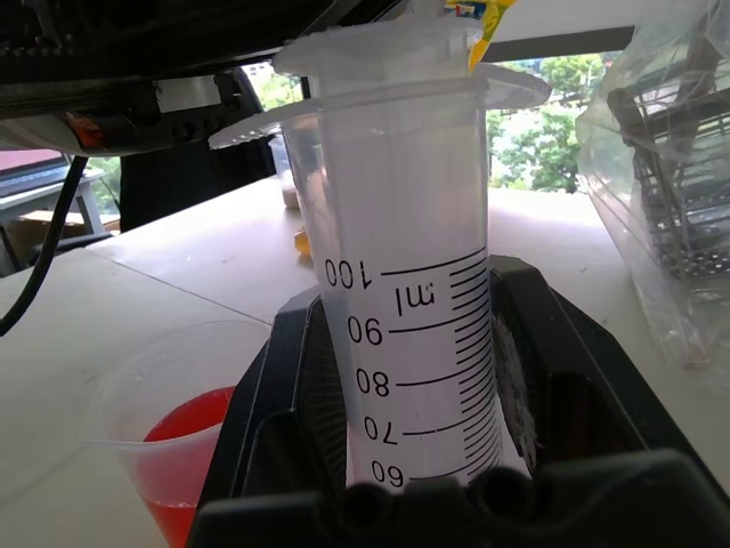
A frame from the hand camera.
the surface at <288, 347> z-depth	7.6 centimetres.
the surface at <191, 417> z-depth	19.5 centimetres.
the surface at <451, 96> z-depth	7.0 centimetres.
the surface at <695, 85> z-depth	26.7 centimetres.
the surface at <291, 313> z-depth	8.6 centimetres.
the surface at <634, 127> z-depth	28.1 centimetres.
